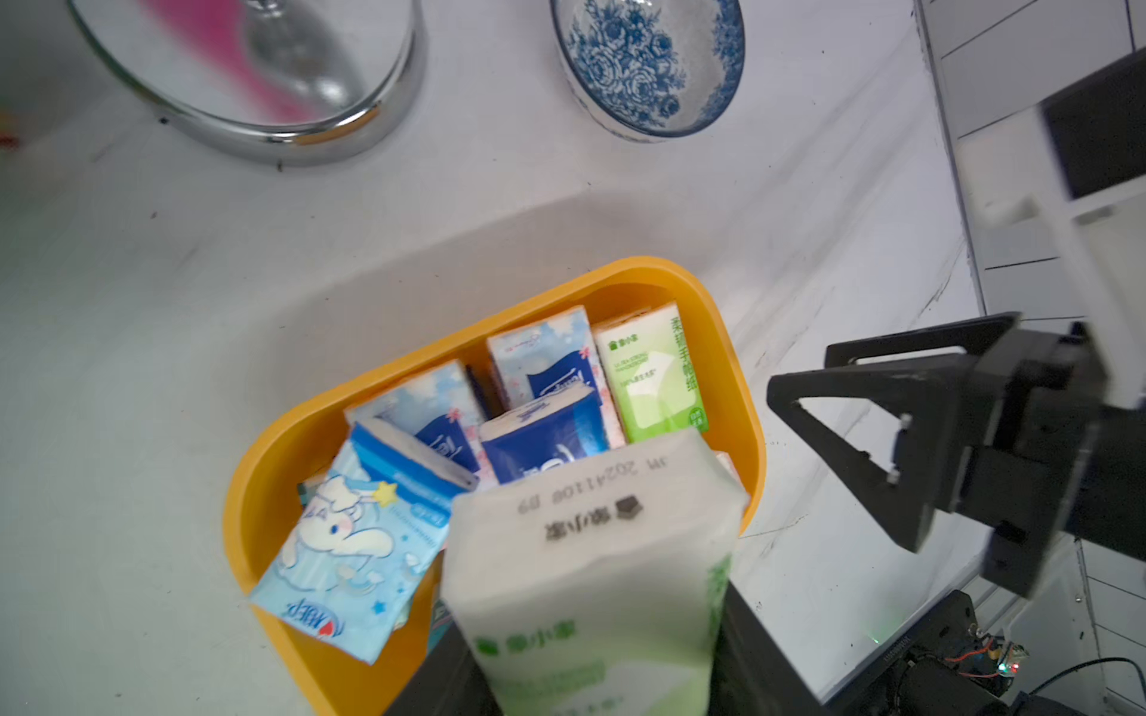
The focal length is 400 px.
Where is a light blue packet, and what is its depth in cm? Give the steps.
Position in the image: (344, 575)
Opposite edges: (307, 504), (423, 575)
Span in the image = √((423 − 307)² + (575 − 504)²) = 136 px
True span ≈ 5.1 cm
Distance = focal length × true span ÷ span in the image = 400 × 5.1 ÷ 136 = 15.0 cm
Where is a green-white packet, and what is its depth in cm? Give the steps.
Position in the image: (591, 553)
Opposite edges: (443, 572), (729, 572)
Span in the image = 729 − 443 = 286 px
True span ≈ 4.7 cm
Distance = focal length × true span ÷ span in the image = 400 × 4.7 ÷ 286 = 6.6 cm
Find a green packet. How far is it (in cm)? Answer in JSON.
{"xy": [642, 346], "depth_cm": 21.5}
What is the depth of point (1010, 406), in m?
0.133
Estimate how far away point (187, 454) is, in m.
0.197
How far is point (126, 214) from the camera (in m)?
0.187
